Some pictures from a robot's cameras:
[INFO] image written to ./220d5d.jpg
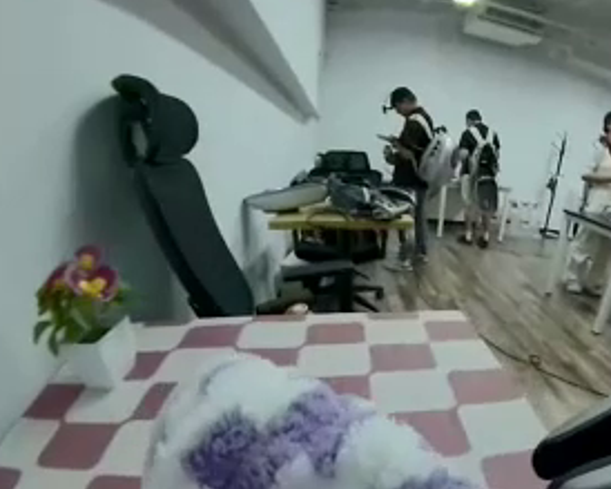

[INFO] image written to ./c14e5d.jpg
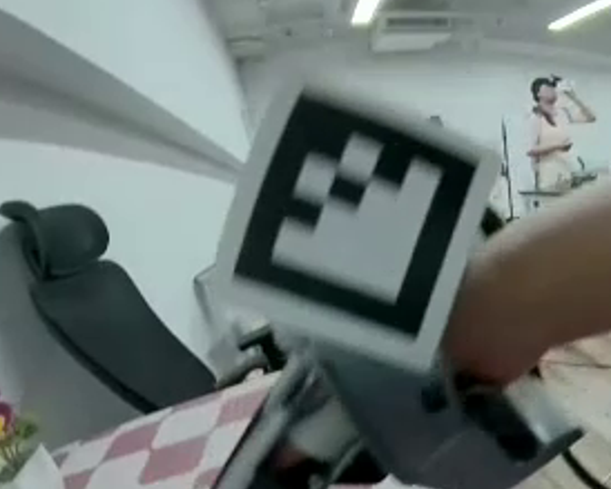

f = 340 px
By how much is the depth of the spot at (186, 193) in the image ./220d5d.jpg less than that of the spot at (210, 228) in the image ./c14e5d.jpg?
1.44 meters
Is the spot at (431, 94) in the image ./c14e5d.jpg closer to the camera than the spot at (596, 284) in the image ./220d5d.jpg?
no
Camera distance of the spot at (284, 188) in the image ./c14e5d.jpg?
0.11 meters
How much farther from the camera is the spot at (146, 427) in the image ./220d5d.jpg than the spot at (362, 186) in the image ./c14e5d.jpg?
0.21 meters
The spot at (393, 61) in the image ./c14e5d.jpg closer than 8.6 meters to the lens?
yes
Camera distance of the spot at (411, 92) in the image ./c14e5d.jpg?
4.78 meters
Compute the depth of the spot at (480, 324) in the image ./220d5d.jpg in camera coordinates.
1.92 meters
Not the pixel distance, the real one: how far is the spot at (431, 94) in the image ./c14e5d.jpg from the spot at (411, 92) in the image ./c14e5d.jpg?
0.30 meters
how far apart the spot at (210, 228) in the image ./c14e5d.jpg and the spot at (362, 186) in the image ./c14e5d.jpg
2.25 meters
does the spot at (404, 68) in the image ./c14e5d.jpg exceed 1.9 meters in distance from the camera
yes
